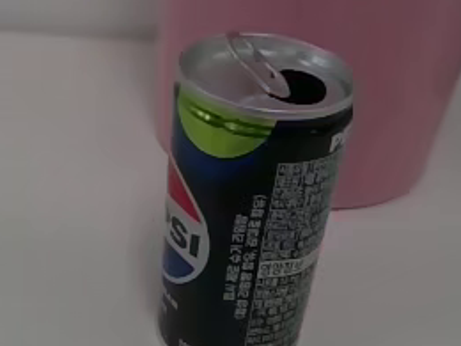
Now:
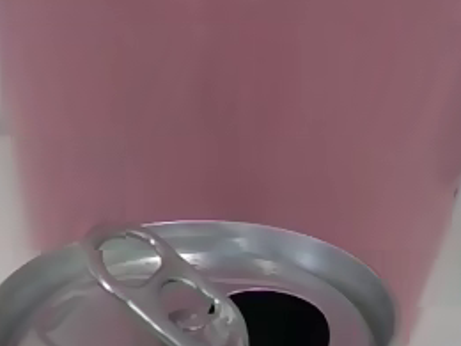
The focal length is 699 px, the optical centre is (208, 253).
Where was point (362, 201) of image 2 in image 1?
[399, 43]
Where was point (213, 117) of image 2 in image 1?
out of view
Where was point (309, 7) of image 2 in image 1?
out of view
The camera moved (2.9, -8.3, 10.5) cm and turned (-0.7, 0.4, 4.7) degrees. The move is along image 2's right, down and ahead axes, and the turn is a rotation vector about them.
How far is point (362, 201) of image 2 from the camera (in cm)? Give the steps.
Match in image 1: (399, 43)
Lens distortion: small
With the camera's turn undone = (399, 43) rotated by (0.7, -0.4, -4.7) degrees = (376, 19)
Disparity in y = 19 - 201 = -182 px
Pixels from centre = 19 - 253 = -234 px
Depth = (focal length * move down - pixels from centre * move ahead) / disparity = (699 * (-8.3) - (-234) * 10.5) / (-182) = (-5801.7 - (-2457)) / (-182) = -3344.7 / (-182) = 18.4 cm
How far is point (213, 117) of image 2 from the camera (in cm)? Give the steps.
Match in image 1: out of view, so can't triangulate
Depth by eye ≈ 16.0 cm
